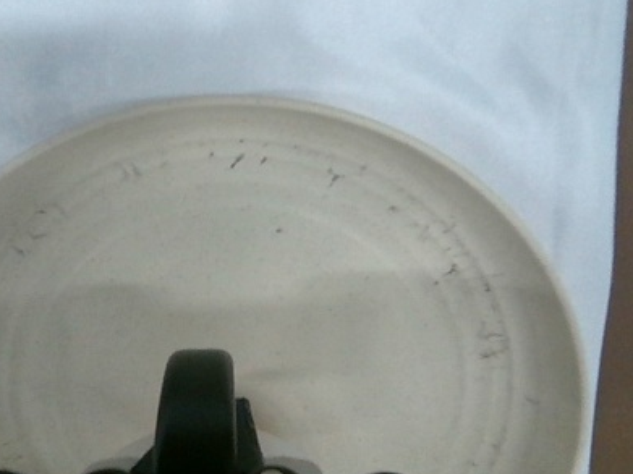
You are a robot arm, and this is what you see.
farther from camera (the surface at column 217, row 416 vs the surface at column 591, row 157):
The surface at column 591, row 157
depth reading for the surface at column 622, row 338:
24.5 cm
measured depth of the surface at column 162, row 215:
19.9 cm
lens-to-surface at column 368, row 351 distance:
22.3 cm
the surface at column 313, row 261 depth estimate:
21.0 cm
direct distance the surface at column 622, row 338–the surface at column 313, row 261:
12.3 cm
the surface at column 222, row 18 depth:
18.4 cm
